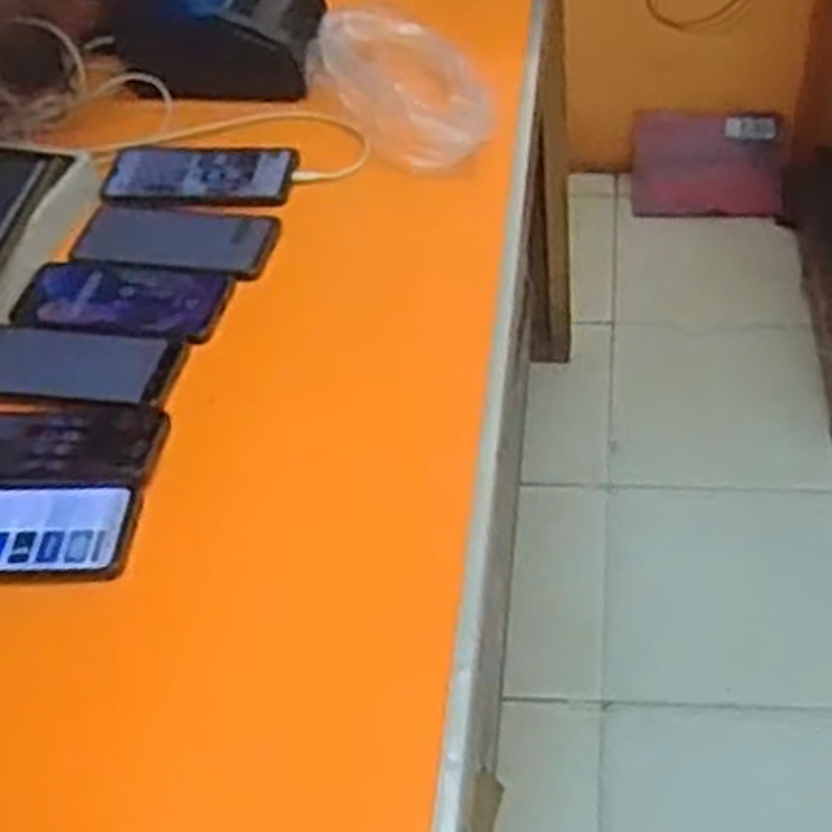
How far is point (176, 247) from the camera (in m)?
1.026
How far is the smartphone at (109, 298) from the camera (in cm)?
100.0
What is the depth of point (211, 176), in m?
1.094
